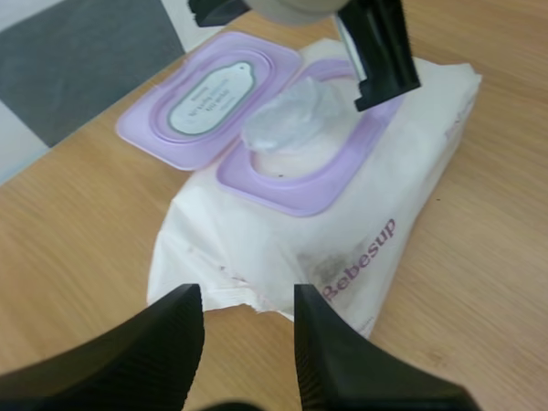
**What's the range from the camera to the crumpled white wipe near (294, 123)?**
about 0.183 meters

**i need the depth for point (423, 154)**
about 0.170 meters

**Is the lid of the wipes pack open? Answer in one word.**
Yes

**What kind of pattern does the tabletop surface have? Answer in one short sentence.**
It has a light brown wood-grain pattern.

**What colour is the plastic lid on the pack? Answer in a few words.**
Light purple

